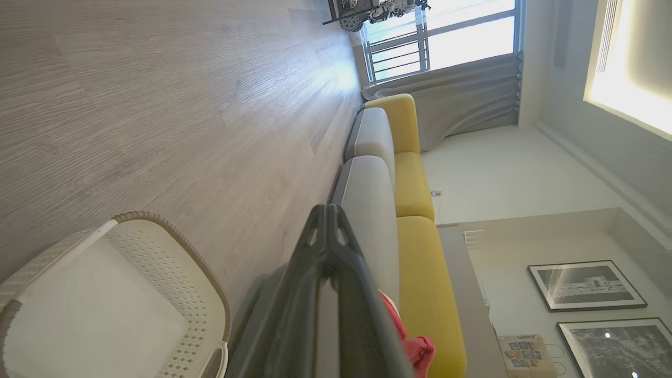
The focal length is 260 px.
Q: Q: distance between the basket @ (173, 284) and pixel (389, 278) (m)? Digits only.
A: 0.91
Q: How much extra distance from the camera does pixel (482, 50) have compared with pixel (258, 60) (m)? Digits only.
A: 2.41
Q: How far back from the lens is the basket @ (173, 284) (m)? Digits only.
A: 0.44
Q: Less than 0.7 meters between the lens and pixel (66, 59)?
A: Yes.
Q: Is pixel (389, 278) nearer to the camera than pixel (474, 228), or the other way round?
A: pixel (389, 278)
